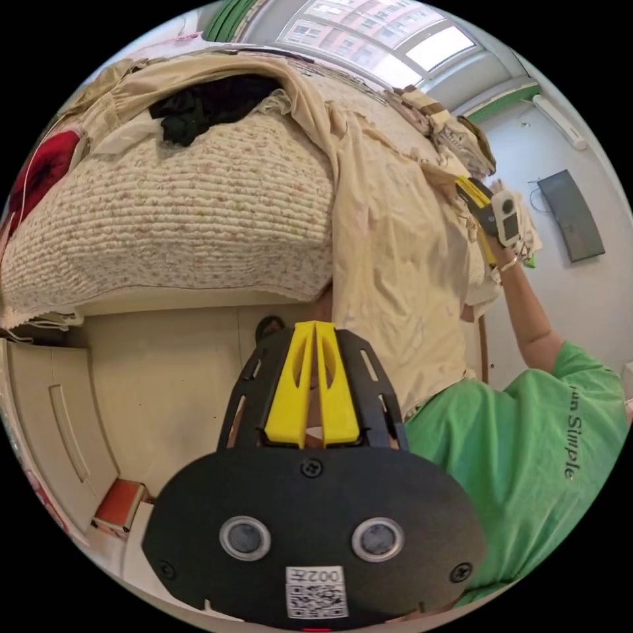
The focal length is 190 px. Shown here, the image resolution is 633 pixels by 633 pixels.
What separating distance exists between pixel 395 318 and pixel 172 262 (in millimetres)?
327

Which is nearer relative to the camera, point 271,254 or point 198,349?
point 271,254

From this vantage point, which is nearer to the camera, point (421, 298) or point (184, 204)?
point (184, 204)

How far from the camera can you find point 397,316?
281mm

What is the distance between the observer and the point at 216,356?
60.6 cm

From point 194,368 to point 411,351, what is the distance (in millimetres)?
669

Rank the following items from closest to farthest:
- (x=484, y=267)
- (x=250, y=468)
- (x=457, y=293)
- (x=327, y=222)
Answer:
1. (x=250, y=468)
2. (x=327, y=222)
3. (x=457, y=293)
4. (x=484, y=267)

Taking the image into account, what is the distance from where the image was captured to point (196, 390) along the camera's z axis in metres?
0.548

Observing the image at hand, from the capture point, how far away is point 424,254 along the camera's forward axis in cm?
31.0

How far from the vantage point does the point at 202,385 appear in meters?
0.563

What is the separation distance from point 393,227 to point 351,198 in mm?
88

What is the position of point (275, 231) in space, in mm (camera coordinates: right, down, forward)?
(-56, -110, 208)

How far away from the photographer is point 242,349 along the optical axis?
2.155 feet

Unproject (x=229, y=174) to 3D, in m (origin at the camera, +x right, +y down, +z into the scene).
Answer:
(-0.102, -0.165, 0.154)

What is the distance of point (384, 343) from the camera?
26.7 centimetres

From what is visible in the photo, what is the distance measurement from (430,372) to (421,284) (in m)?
0.170

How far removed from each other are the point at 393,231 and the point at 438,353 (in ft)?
0.841

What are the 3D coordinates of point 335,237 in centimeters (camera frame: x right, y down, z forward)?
(2.0, -11.3, 23.4)

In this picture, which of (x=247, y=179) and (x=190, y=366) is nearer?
(x=247, y=179)

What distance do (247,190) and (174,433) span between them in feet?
2.510

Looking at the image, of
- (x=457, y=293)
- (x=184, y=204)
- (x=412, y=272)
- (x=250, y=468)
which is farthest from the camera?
(x=457, y=293)

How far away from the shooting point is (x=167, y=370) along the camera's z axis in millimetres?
508

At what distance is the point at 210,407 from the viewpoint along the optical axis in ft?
1.841
